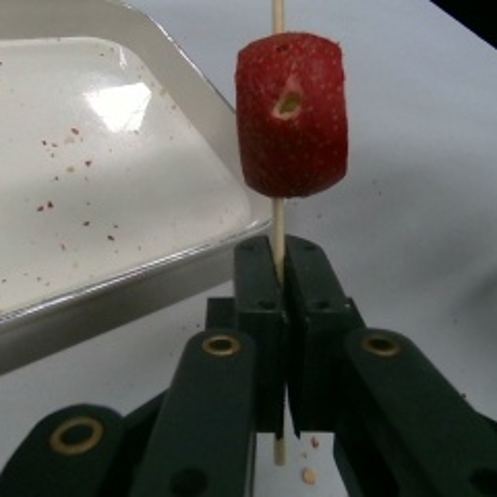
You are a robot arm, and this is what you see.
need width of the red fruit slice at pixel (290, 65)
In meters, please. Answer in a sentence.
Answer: In reality, the red fruit slice at pixel (290, 65) is 0.019 meters wide.
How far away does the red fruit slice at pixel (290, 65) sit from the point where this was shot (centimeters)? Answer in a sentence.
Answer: Seen from the camera, the red fruit slice at pixel (290, 65) lies at a depth of 7.5 centimeters.
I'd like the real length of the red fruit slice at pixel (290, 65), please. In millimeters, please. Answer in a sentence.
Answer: Based on the photo, the length of the red fruit slice at pixel (290, 65) is estimated at 28 millimeters.
